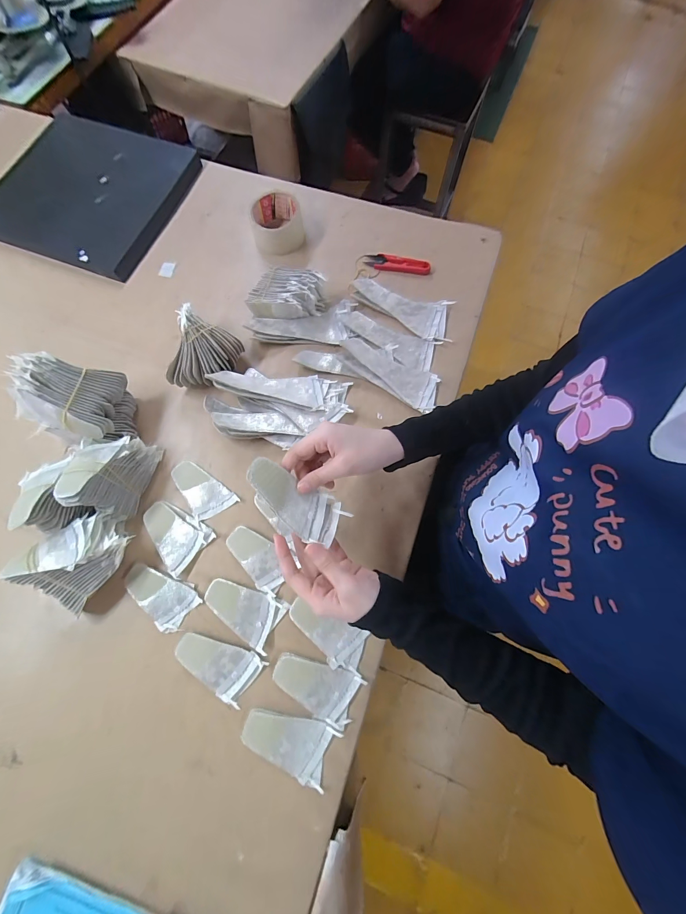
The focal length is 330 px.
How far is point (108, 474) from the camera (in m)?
0.397
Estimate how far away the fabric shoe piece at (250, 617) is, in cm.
41.5
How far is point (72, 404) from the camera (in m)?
0.399
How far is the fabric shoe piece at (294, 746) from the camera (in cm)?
37.9
